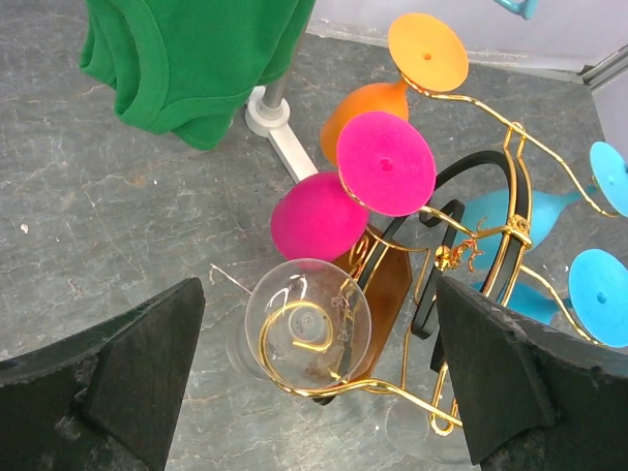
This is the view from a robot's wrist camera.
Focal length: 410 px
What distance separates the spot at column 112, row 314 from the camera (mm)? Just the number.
443
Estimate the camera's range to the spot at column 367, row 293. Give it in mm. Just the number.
519
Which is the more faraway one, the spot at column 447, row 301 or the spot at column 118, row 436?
spot at column 447, row 301
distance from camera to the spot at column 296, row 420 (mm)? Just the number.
467
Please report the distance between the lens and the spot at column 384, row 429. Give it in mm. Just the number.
494
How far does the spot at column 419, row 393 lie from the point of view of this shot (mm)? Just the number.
520
